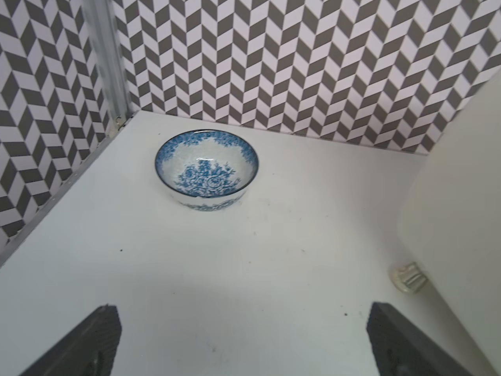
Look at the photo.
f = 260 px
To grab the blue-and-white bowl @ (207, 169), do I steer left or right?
left
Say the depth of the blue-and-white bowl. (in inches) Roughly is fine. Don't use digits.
fourteen inches
